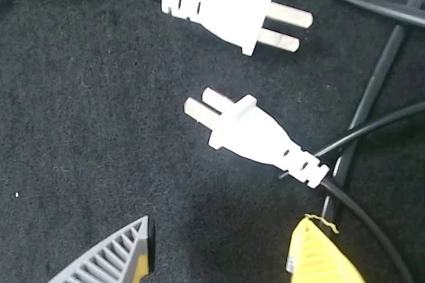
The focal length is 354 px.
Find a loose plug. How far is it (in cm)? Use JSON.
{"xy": [252, 134], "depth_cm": 12.1}
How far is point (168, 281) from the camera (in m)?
0.144
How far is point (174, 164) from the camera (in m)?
0.148
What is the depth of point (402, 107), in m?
0.115
